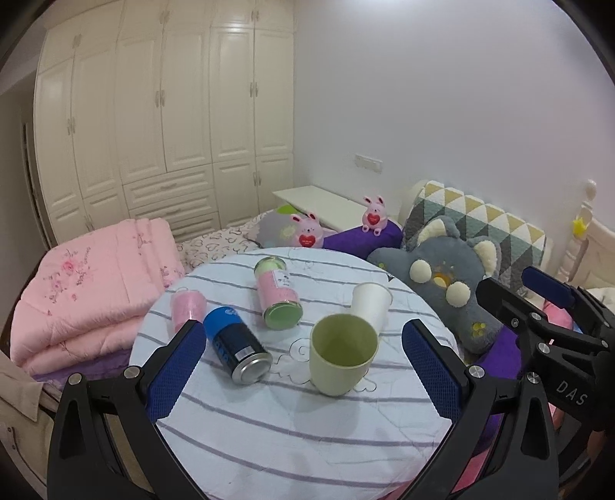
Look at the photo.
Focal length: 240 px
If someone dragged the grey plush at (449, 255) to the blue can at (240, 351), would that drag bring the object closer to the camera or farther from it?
Closer
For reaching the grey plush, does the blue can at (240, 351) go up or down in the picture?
Up
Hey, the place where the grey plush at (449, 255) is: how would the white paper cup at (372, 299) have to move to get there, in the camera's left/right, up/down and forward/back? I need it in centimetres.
43.4cm right; 6.2cm up; 40.1cm forward
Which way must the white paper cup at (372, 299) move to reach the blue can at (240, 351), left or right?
Left
